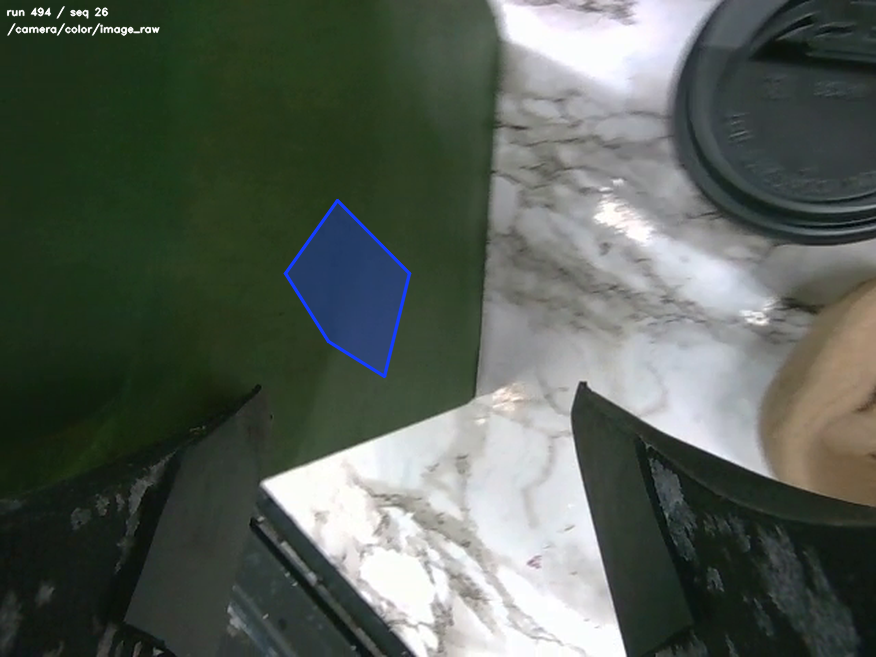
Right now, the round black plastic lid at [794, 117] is 13.6 cm from the gripper tips.
